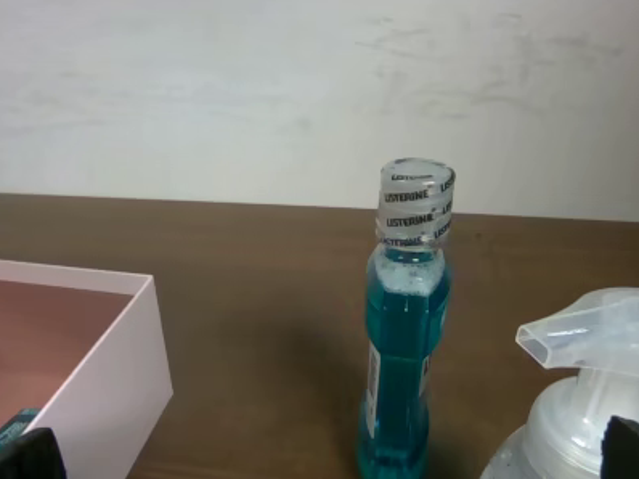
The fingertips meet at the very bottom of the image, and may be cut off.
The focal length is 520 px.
Which is closer, the blue mouthwash bottle at pixel x=407, y=267 or the small bottle at pixel x=628, y=333, to the gripper fingertips?
the small bottle
